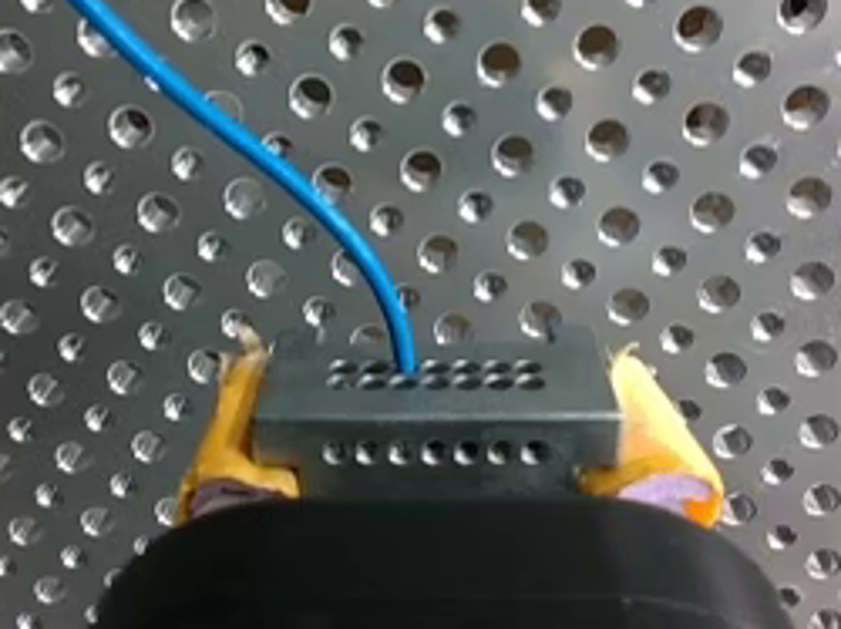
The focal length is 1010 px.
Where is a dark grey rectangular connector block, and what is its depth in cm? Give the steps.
Location: (486, 428)
Edge pixels: (257, 417), (616, 412)
Span in pixels = √((616 - 257)² + (417 - 412)²) = 359 px
Actual span ≈ 3.9 cm
Depth = focal length · actual span / span in pixels = 1010 · 3.9 / 359 = 11.0 cm
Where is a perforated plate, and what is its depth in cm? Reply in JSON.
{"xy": [687, 68], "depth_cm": 20.8}
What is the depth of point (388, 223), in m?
0.228
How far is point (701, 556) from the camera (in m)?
0.080
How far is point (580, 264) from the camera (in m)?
0.231
